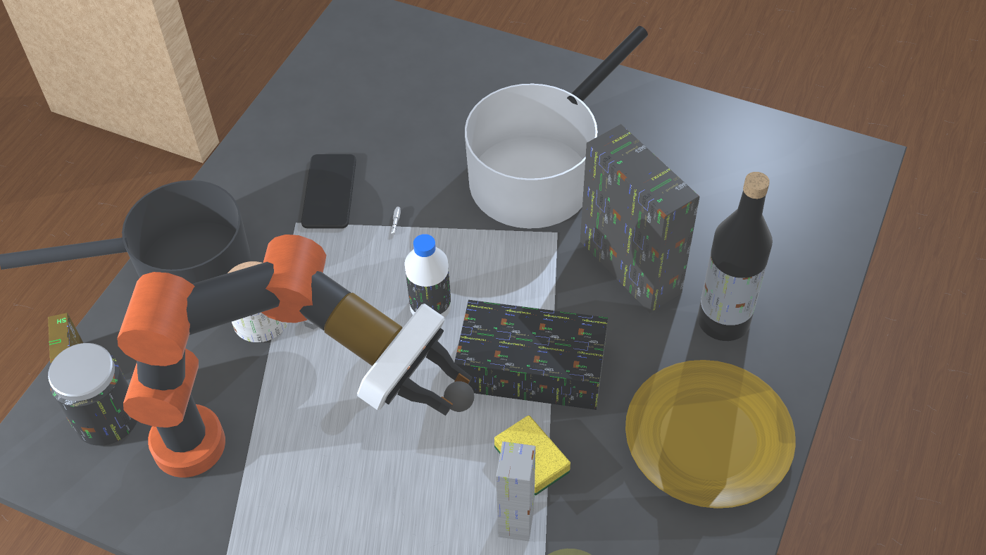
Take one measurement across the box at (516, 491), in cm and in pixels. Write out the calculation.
Physical size ≈ 4.5 cm
Edges: (497, 491), (534, 491)
Size in pixels = 534 − 497 = 37 px
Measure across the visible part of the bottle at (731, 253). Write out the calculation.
Physical size ≈ 7.4 cm
Edges: (711, 248), (766, 263)
Size in pixels = √((766 − 711)² + (263 − 248)²) = 57 px
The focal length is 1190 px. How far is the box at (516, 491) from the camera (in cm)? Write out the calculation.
Distance from the camera = focal length × physical size ÷ size in pixels = 1190 × 4.5 ÷ 37 = 144.7 cm
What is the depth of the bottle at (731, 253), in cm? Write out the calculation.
Distance from the camera = focal length × physical size ÷ size in pixels = 1190 × 7.4 ÷ 57 = 154.5 cm
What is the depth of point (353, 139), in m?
1.945
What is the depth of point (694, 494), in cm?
153.8
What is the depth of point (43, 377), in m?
1.680
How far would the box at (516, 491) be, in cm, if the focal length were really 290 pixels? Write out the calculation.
Distance from the camera = focal length × physical size ÷ size in pixels = 290 × 4.5 ÷ 37 = 35.3 cm
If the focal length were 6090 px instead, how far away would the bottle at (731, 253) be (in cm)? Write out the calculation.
Distance from the camera = focal length × physical size ÷ size in pixels = 6090 × 7.4 ÷ 57 = 790.6 cm
